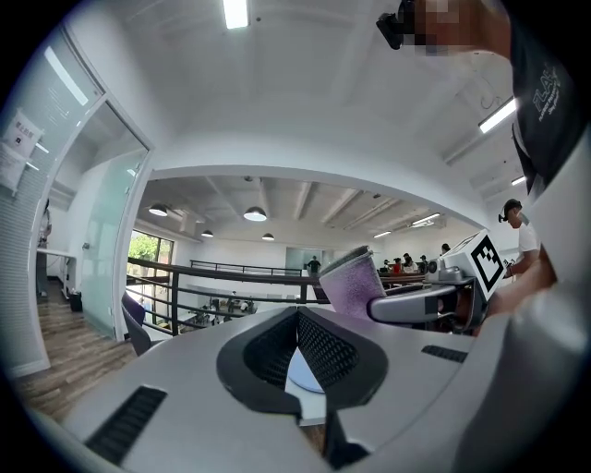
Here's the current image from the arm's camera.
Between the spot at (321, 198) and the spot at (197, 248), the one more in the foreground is the spot at (321, 198).
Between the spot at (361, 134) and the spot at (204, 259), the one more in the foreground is the spot at (361, 134).
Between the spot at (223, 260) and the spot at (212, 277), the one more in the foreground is the spot at (212, 277).
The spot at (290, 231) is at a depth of 7.05 m.
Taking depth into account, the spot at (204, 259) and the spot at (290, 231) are 4.74 m apart.
